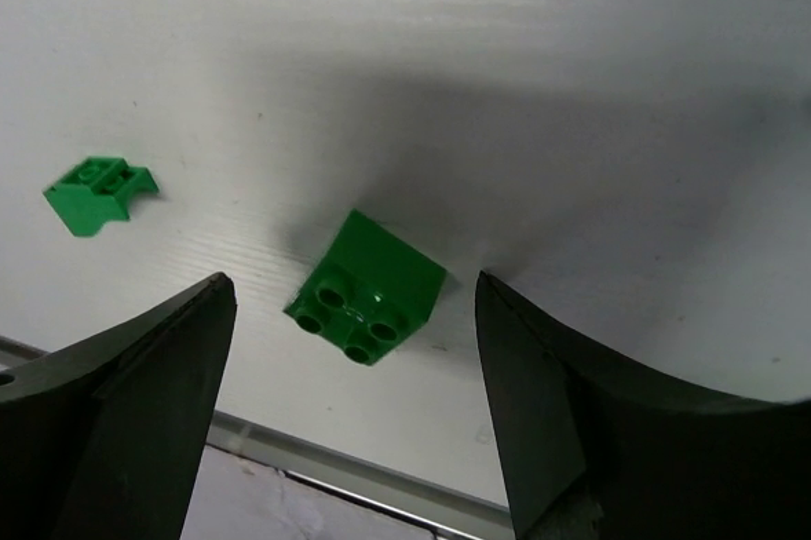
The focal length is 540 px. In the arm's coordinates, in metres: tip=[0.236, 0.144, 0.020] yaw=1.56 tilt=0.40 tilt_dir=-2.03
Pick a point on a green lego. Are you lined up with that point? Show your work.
Green lego: at (369, 294)
Where the gripper would land: (354, 287)
Gap right in the image ≈ 0.007 m
Gap up in the image ≈ 0.007 m
Image right, in the arm's axes = (cos(yaw), sin(yaw)) = (cos(1.56), sin(1.56)) = (0.011, 1.000)
Image up, in the arm's axes = (-sin(yaw), cos(yaw)) = (-1.000, 0.011)
Move = gap right * image right + gap up * image up = 0.007 * (0.011, 1.000) + 0.007 * (-1.000, 0.011) = (-0.007, 0.007) m
New position = tip + move = (0.236, 0.144) + (-0.007, 0.007) = (0.229, 0.151) m
Distance to move = sqrt((-0.007)^2 + 0.007^2) = 0.010 m
Lined up (within 0.02 m)? 0.010 < 0.02, so yes
